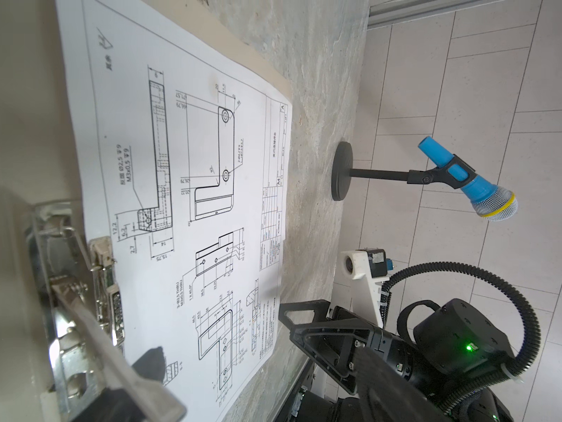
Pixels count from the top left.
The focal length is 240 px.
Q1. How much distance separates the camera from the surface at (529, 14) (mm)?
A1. Looks like 525 millimeters.

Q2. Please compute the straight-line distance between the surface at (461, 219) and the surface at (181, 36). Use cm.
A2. About 66 centimeters, straight-line.

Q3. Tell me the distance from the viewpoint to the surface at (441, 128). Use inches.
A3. Approximately 23 inches.

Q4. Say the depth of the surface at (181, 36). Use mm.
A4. Estimated at 131 millimeters.

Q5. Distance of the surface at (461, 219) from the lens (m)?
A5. 0.58 meters.

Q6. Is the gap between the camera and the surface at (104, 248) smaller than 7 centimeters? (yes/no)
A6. No.

